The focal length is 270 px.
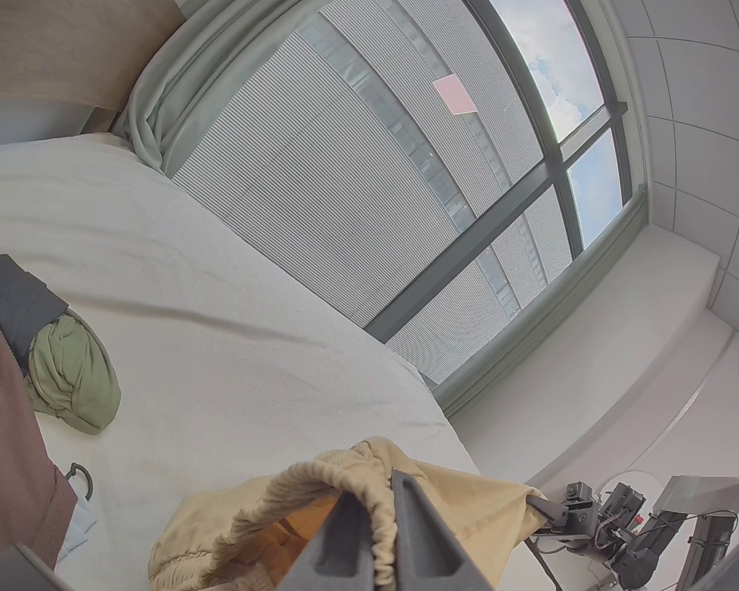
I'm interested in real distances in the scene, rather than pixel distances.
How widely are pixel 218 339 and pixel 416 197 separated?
1.199 meters

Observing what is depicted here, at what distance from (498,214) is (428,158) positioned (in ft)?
1.780

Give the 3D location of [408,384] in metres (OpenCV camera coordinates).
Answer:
(0.193, 0.439, 1.269)

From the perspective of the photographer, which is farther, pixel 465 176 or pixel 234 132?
pixel 465 176

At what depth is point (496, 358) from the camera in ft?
5.939

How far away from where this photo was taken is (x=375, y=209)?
4.338 ft

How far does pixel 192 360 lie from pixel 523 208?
67.79 inches

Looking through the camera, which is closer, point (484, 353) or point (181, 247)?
point (181, 247)

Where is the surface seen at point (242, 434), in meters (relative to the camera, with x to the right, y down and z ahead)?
(-0.190, 0.199, 0.339)

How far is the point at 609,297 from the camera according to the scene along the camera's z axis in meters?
1.763

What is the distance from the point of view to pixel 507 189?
152.7 centimetres

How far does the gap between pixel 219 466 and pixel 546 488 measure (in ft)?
8.763

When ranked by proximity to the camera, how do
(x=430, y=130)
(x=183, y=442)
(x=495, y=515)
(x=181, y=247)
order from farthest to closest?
(x=430, y=130) → (x=181, y=247) → (x=183, y=442) → (x=495, y=515)

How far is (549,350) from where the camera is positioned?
73.89 inches

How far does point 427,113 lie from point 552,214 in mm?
1111

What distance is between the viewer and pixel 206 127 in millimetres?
839

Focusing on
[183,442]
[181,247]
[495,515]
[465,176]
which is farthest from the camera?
[465,176]

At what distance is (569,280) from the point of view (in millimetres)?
1719

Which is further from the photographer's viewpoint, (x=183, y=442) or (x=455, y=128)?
(x=455, y=128)

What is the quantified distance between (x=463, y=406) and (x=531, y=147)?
6.252 feet

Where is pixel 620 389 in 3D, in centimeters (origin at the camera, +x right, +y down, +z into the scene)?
(178.1, 59.7, 136.0)

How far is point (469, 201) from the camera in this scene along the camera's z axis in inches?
58.16

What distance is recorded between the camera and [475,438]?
1.831 m
